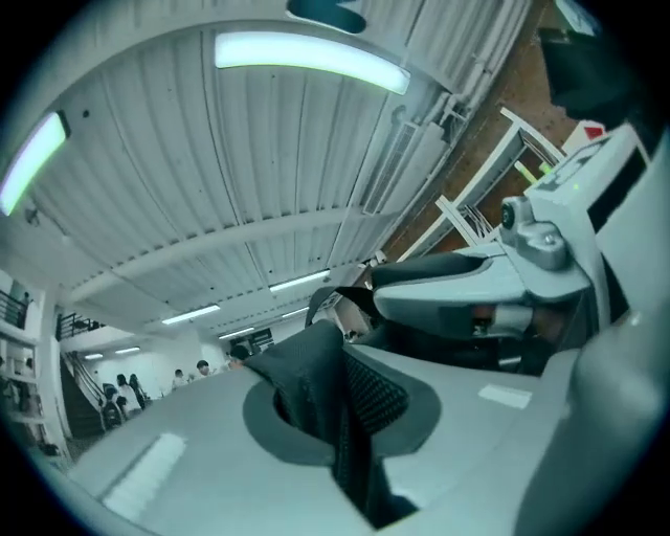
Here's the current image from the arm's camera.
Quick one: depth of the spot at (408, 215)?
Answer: The depth is 2.47 m.
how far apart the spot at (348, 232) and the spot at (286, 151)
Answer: It's about 1.92 m.
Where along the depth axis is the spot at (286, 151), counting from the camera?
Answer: It's about 1.27 m away.
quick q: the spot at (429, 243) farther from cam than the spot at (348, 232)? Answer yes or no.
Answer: no
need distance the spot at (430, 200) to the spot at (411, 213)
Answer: About 0.41 m.
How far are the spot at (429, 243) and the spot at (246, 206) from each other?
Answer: Estimated: 2.44 m.
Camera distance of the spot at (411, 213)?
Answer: Approximately 2.40 m.
